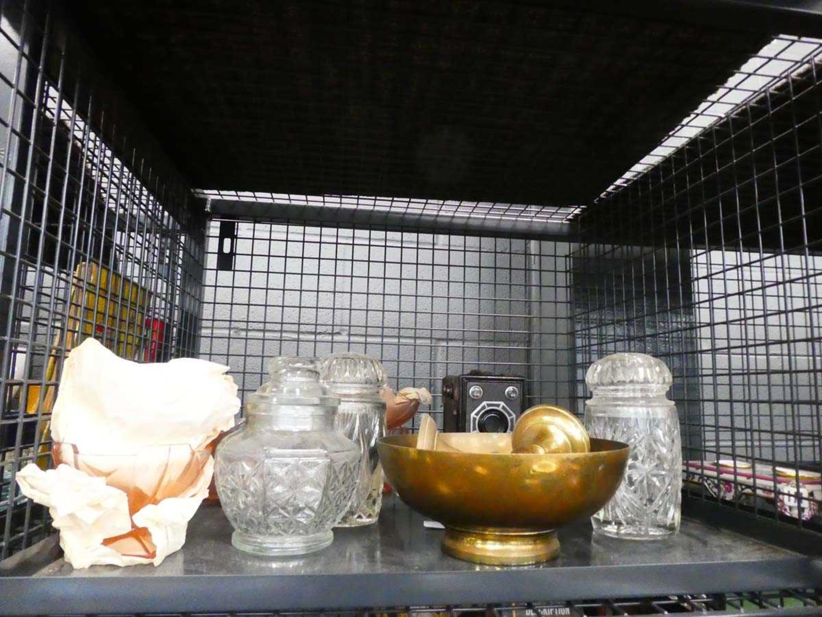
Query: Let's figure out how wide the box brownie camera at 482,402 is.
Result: Roughly 3.4 inches.
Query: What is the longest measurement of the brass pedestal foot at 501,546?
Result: Roughly 4.1 inches.
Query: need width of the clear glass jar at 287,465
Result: Roughly 5.1 inches.
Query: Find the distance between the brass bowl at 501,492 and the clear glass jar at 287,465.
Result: Roughly 7.6 inches.
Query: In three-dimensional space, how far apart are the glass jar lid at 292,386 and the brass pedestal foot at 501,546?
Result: Roughly 9.8 inches.
